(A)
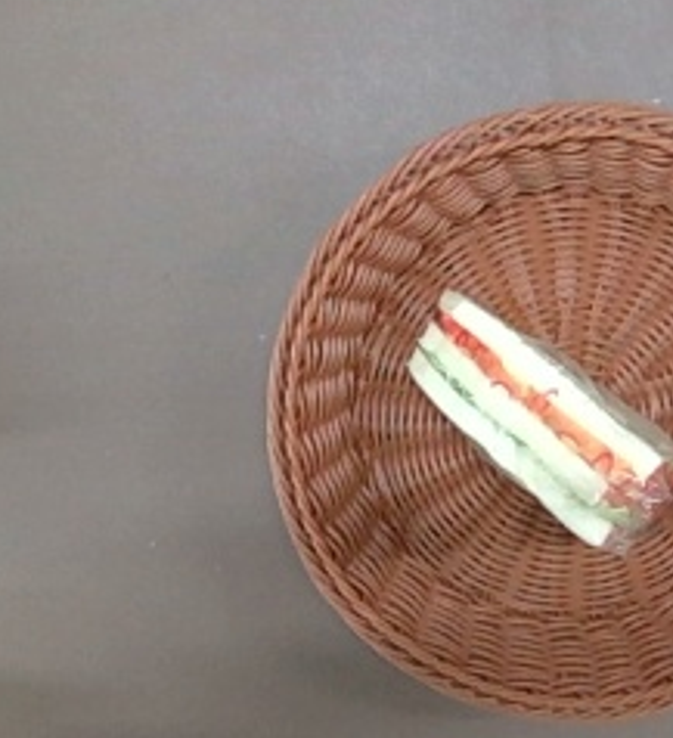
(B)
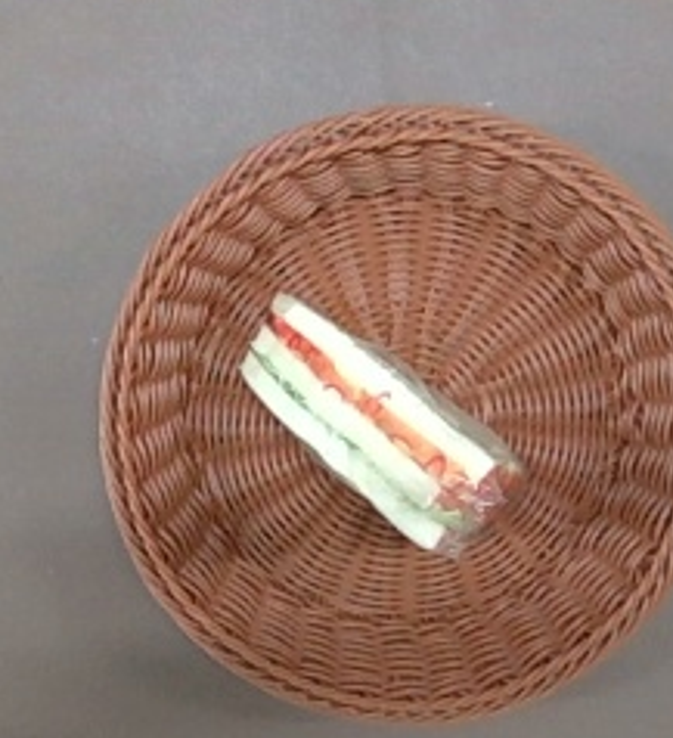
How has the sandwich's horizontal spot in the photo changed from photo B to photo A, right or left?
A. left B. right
B
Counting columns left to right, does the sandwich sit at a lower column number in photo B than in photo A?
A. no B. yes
B
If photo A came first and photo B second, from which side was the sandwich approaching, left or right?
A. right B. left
A
